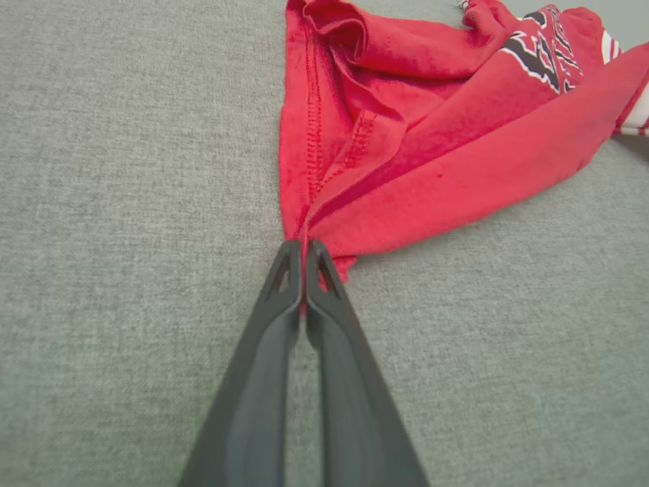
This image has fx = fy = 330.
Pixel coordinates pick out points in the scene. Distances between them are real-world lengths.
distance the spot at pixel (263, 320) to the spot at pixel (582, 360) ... 13.3 centimeters
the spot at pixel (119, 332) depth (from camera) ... 8.7 centimeters
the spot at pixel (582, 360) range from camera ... 13.5 centimeters
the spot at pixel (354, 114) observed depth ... 15.3 centimeters
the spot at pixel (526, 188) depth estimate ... 16.1 centimeters
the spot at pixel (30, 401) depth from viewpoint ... 7.4 centimeters
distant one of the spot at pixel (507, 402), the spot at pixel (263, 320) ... the spot at pixel (507, 402)
